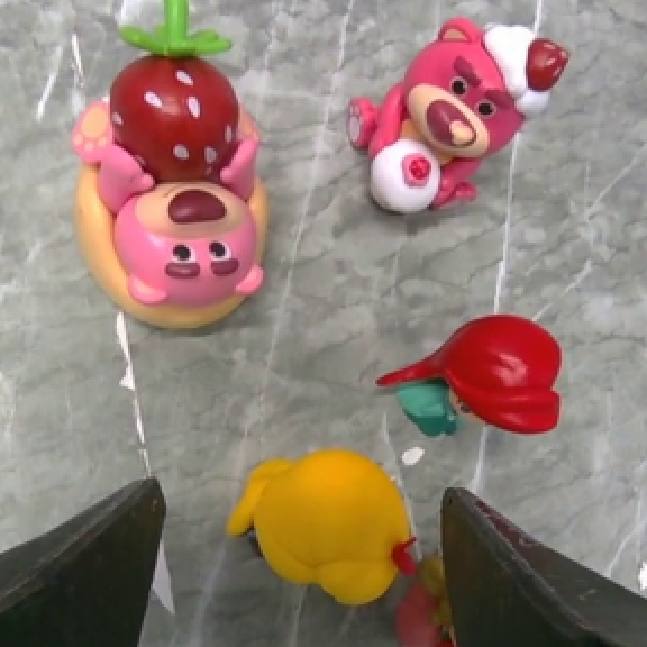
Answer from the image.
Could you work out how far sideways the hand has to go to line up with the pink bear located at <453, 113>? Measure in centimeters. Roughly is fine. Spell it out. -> Four centimetres right.
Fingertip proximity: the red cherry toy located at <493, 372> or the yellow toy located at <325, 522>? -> The yellow toy.
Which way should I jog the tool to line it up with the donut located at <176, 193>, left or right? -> Left.
